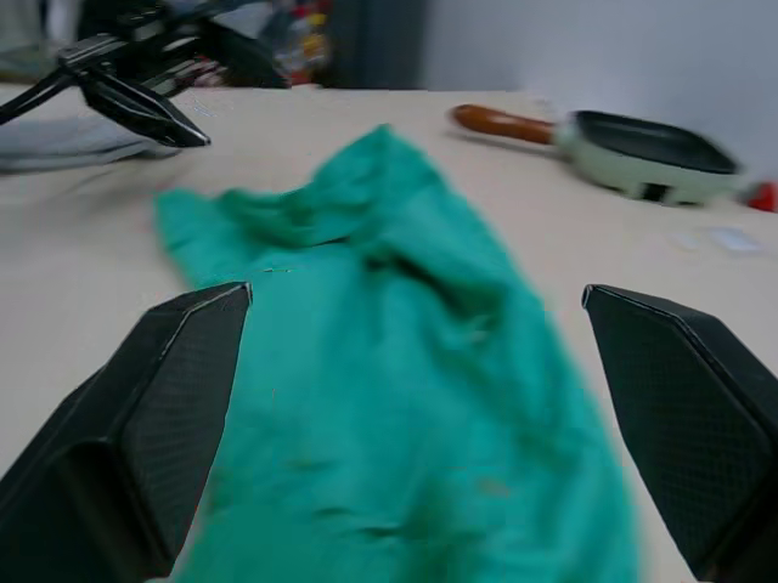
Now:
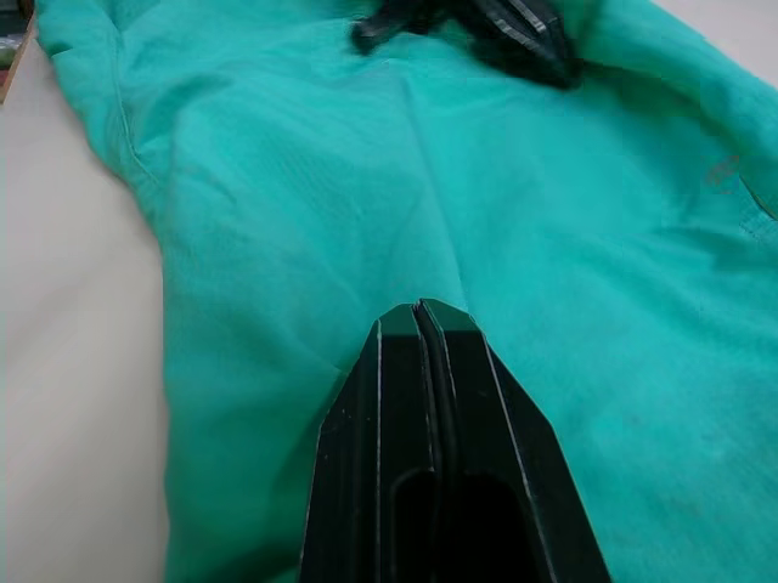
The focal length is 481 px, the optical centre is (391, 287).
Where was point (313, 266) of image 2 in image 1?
out of view
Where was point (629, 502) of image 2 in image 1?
out of view
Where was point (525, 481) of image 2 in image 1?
on the gripper
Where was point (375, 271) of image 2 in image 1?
out of view
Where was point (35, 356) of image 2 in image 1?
out of view
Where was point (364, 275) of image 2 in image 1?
out of view
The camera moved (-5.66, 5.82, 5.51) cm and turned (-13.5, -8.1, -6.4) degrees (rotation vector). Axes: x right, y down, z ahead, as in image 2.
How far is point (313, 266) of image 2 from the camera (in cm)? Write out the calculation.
Match in image 1: out of view, so can't triangulate
Estimated depth ≈ 10.3 cm
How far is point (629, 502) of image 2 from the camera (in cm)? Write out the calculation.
Match in image 1: out of view, so can't triangulate
Estimated depth ≈ 8.3 cm
